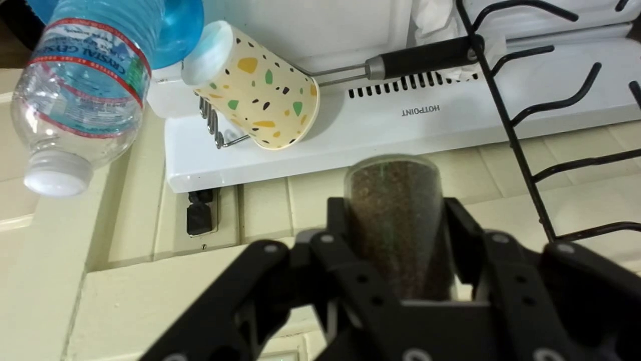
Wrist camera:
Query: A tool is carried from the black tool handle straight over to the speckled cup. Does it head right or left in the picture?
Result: left
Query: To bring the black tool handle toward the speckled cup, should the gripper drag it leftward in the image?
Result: yes
